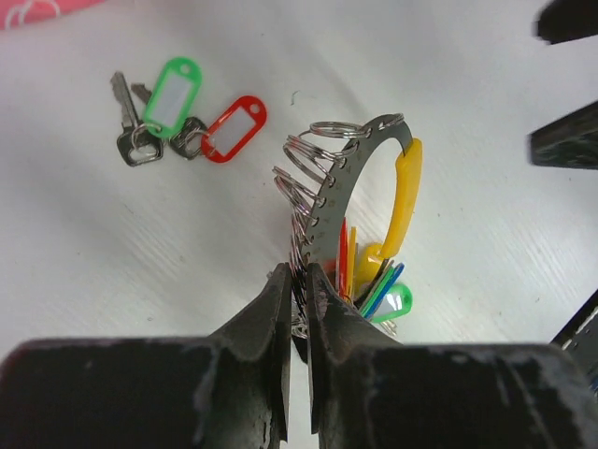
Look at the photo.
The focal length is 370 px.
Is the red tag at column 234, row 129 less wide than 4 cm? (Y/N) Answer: Y
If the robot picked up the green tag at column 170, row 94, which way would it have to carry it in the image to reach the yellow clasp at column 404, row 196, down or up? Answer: down
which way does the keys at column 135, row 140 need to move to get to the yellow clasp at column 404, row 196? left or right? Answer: right
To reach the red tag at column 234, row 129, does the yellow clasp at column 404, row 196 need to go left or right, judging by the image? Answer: left
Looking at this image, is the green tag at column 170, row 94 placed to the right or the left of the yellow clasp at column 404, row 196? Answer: left
